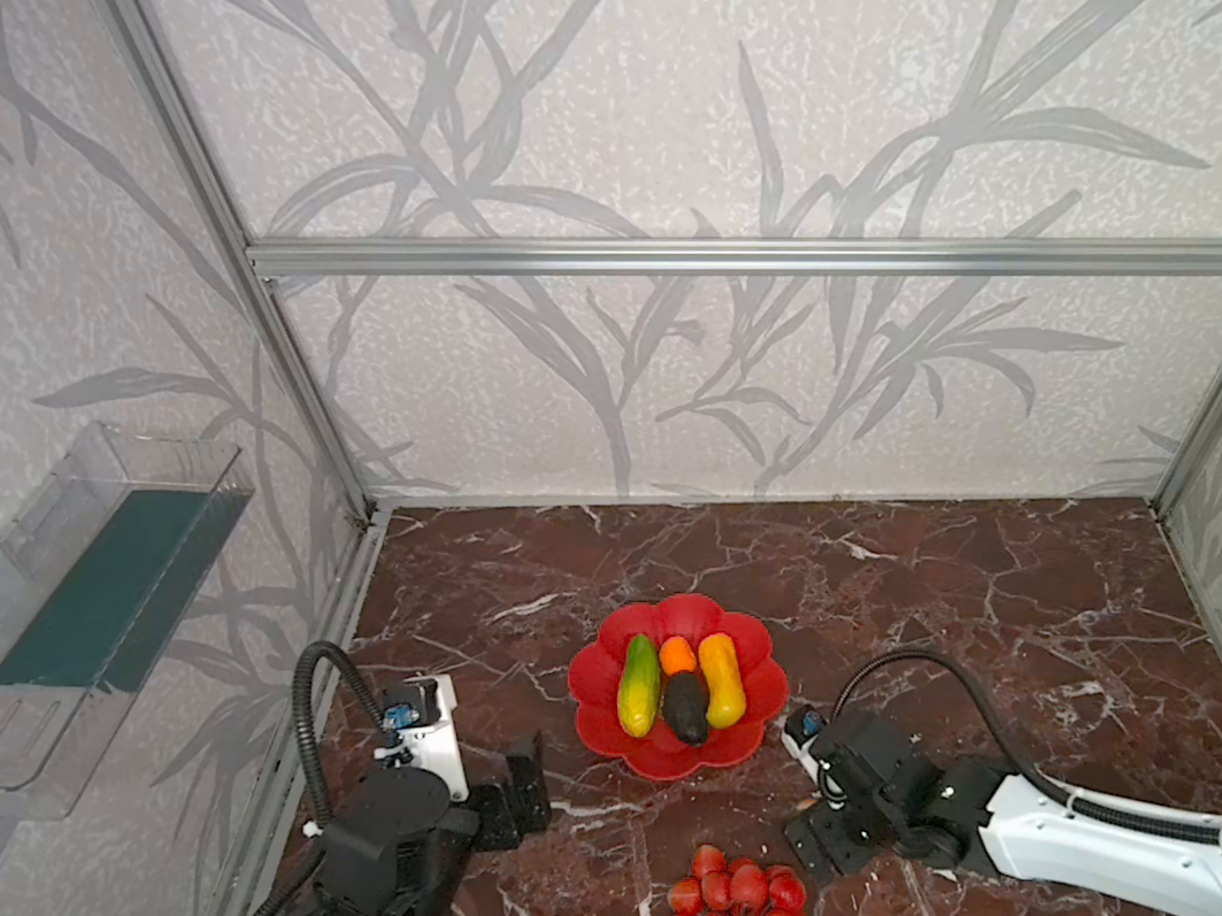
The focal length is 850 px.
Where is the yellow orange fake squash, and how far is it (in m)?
(728, 703), 0.980 m
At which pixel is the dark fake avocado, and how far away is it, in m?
(686, 699), 0.978 m
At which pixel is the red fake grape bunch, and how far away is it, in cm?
(729, 914), 84.0 cm
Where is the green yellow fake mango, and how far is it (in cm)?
(638, 679), 100.5 cm
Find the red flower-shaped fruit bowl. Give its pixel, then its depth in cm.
(593, 679), 101.4 cm
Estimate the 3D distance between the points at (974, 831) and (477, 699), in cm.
64.9
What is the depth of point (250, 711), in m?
1.011
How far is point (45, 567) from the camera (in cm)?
70.6
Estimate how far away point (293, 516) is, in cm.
111.1
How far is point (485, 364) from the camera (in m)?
1.096
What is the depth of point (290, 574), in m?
1.109
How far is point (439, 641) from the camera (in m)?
1.082
